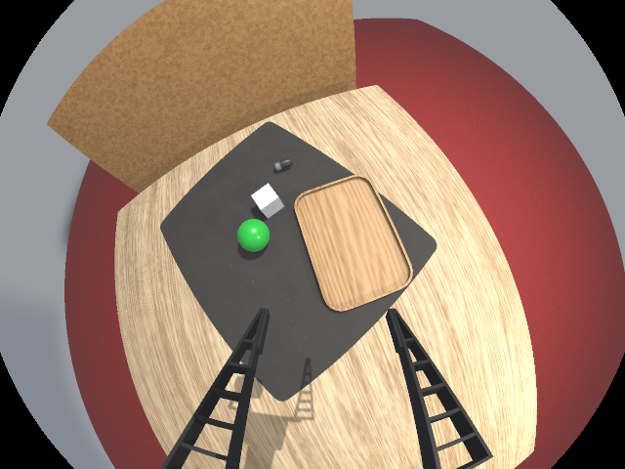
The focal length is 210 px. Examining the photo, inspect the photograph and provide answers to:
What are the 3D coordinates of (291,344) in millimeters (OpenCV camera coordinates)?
(-37, 193, 329)

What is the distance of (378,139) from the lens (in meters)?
0.439

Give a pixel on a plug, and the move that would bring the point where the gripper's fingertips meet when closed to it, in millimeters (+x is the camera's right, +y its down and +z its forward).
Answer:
(283, 164), offset (-72, -200, 304)

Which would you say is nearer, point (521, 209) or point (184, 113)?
point (184, 113)

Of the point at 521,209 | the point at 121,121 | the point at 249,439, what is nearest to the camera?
the point at 249,439

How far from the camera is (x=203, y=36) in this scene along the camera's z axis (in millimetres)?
319

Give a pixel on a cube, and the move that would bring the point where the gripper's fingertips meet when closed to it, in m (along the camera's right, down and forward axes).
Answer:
(268,200), offset (-0.093, -0.113, 0.255)

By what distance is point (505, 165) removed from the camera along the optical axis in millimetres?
1222

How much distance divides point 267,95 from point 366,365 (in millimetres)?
802

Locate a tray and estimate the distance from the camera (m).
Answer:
[352, 242], 0.368 m

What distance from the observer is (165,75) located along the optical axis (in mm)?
367

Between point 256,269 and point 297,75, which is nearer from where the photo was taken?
point 256,269

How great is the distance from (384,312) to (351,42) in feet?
2.582

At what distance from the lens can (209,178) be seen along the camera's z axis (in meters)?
0.478

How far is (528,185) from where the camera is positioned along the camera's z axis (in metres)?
1.126

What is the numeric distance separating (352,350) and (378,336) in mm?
51

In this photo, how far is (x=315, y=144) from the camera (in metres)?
0.458

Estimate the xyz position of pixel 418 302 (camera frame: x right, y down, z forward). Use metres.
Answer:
(0.186, 0.119, 0.319)

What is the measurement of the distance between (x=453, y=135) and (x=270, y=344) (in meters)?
1.992

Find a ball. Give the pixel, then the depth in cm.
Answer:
(253, 234), 34.3 cm

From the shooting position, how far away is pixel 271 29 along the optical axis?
37.7 cm
